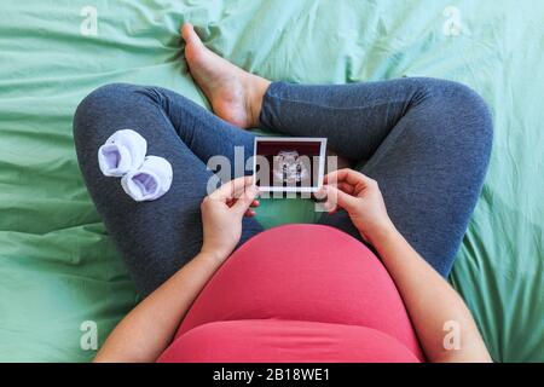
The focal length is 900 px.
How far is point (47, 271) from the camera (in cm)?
157.9
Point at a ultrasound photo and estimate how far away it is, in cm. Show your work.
Location: (289, 163)
Opposite edges: (254, 165), (323, 162)
Size in pixels = √((323 − 254)² + (165 − 162)²) = 69 px
Real size ≈ 12.3 cm
Depth = focal length × real size ÷ size in pixels = 900 × 12.3 ÷ 69 = 160.4 cm
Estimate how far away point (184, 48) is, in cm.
183.0
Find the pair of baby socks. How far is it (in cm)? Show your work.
Location: (134, 166)
Opposite edges: (106, 140), (165, 192)
Size in pixels = √((165 − 106)² + (192 − 140)²) = 79 px
Real size ≈ 12.8 cm
Depth = focal length × real size ÷ size in pixels = 900 × 12.8 ÷ 79 = 145.8 cm
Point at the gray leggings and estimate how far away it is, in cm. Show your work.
Location: (353, 122)
Opposite edges: (81, 169), (491, 144)
Size in pixels = √((491 − 81)² + (169 − 144)²) = 411 px
Real size ≈ 70.2 cm
Depth = focal length × real size ÷ size in pixels = 900 × 70.2 ÷ 411 = 153.7 cm
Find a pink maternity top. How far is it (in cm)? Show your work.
Location: (299, 305)
Opposite edges: (185, 317), (400, 300)
Size in pixels = √((400 − 185)² + (317 − 300)²) = 216 px
Real size ≈ 30.2 cm
Depth = focal length × real size ÷ size in pixels = 900 × 30.2 ÷ 216 = 125.8 cm
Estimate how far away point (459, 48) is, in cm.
175.1
